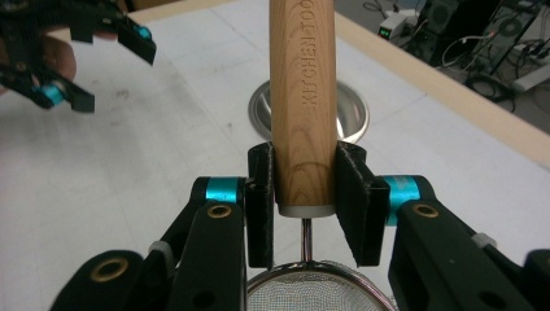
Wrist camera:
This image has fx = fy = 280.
Q1. How much distance separates the camera from the spot at pixel (263, 119)? A rough figure will do.
A1. about 34 cm

Q2. How much distance separates the camera from the spot at pixel (108, 162)? A rough figure will do.
A2. about 30 cm

Q3. How much distance separates the camera from the spot at pixel (227, 167)? A rough figure will do.
A3. about 29 cm

Q4. How much distance separates the camera from the spot at pixel (155, 218)? A rough figure will do.
A4. about 25 cm

Q5. How much distance separates the camera from the spot at pixel (441, 30)? A rough figure will do.
A5. about 141 cm

